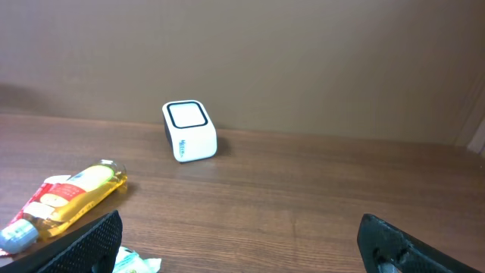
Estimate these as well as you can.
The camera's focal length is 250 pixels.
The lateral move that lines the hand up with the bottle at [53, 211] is 23.0 centimetres to the left.
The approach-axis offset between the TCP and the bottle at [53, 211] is 15.9 centimetres.
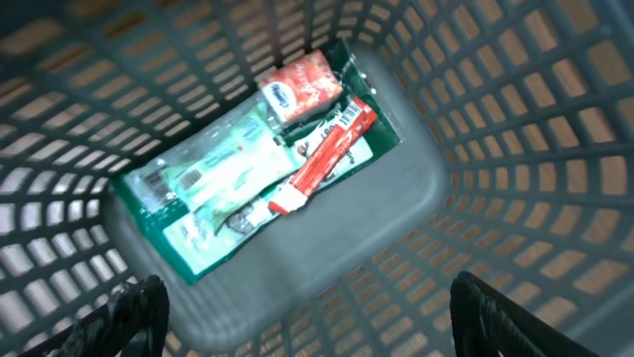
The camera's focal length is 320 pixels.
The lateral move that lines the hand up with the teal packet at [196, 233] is 13.1 centimetres to the left.
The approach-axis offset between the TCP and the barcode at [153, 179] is 23.4 centimetres.
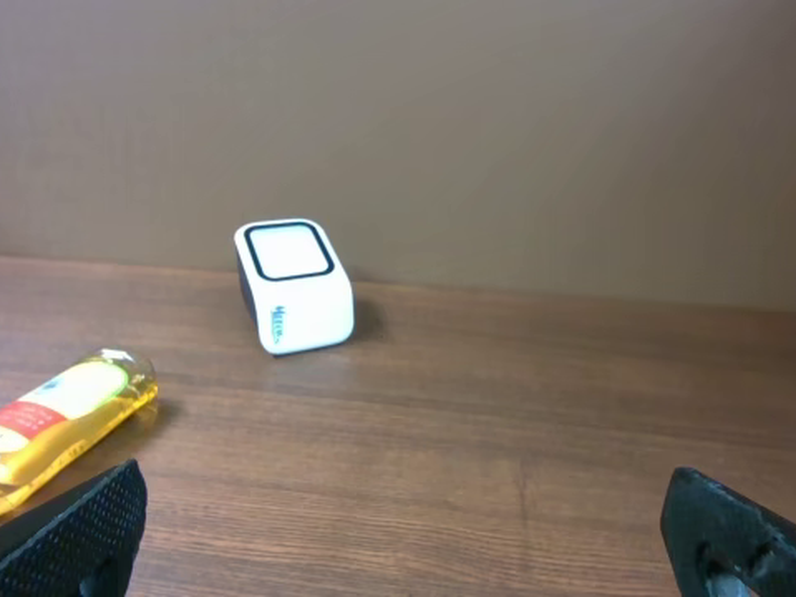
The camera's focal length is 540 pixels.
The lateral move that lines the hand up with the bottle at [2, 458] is 22.8 centimetres to the left.
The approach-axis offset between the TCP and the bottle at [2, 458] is 16.2 centimetres.
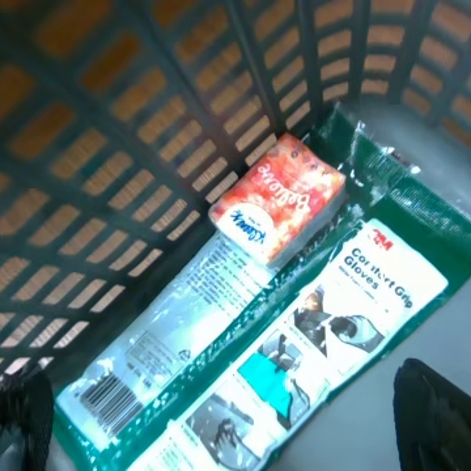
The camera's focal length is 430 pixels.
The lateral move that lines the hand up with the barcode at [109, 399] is 8.2 centimetres to the left.
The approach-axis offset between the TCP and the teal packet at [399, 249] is 16.1 centimetres.
